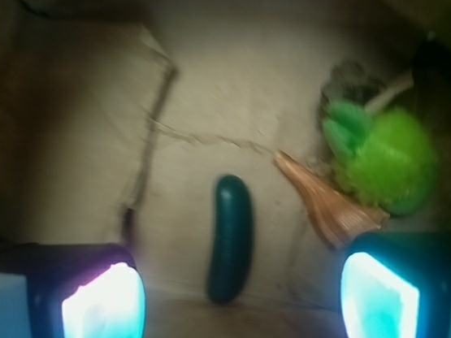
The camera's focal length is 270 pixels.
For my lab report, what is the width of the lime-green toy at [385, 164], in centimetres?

4.8 cm

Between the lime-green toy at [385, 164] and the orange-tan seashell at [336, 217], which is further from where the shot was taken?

The orange-tan seashell

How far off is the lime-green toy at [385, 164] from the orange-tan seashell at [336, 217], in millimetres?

38 mm

